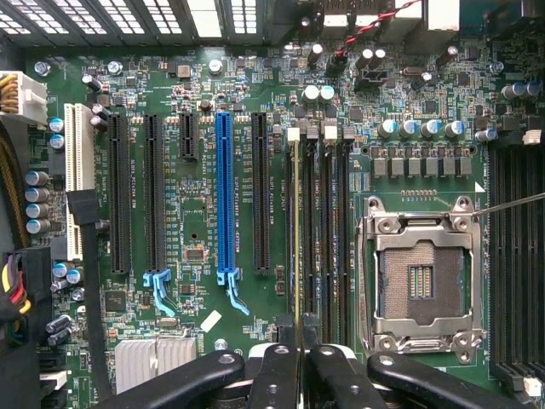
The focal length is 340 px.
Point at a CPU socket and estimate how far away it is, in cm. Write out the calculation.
Position in the image: (419, 266)
Endpoints: (420, 212), (421, 352)
Size in pixels = √((421 - 420)² + (352 - 212)²) = 140 px
Actual size ≈ 8.4 cm
Distance from the camera = focal length · actual size / size in pixels = 340 · 8.4 / 140 = 20.4 cm
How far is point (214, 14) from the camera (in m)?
0.169
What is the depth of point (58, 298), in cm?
19.7
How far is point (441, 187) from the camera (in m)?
0.204
